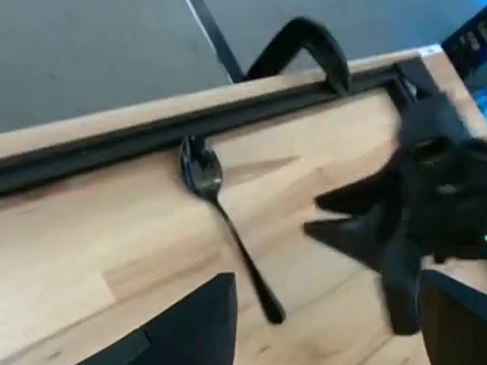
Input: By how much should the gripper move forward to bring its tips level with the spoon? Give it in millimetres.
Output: 260mm
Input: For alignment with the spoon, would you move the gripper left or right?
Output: left
